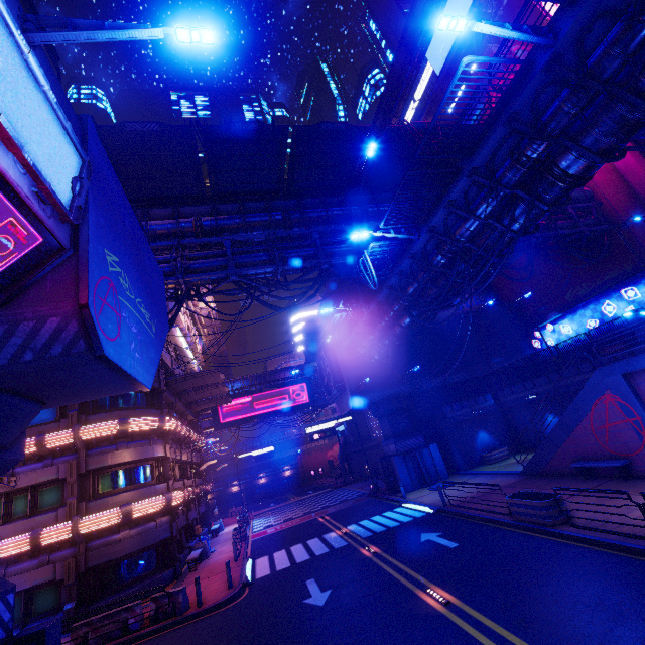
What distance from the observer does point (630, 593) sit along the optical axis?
733 centimetres

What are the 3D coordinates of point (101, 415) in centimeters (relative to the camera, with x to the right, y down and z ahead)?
(-1328, 560, 1936)

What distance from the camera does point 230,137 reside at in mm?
15328

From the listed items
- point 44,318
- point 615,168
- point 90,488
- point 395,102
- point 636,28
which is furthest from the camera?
point 395,102

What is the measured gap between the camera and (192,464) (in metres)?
33.5

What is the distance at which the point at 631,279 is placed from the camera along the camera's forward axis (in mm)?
23625

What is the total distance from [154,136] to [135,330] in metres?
10.4

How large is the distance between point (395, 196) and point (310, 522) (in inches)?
969

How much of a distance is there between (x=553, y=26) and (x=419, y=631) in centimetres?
1558

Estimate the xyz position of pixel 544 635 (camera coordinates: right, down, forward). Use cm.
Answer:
(470, 662, 682)

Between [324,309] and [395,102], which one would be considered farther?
[395,102]

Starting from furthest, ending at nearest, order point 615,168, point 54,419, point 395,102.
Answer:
1. point 395,102
2. point 615,168
3. point 54,419

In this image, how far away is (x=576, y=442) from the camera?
1634cm

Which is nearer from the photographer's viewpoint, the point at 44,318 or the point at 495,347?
the point at 44,318

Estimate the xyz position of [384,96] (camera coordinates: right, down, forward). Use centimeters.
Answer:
(862, -3146, 4484)

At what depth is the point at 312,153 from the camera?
57.2ft

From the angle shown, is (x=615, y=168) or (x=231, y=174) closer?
(x=231, y=174)

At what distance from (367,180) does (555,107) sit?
1200 centimetres

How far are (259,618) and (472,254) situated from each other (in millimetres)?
16754

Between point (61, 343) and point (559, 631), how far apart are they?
11.7 metres

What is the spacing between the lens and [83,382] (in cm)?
751

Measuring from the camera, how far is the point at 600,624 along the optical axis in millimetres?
6684

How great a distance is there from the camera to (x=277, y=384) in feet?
149
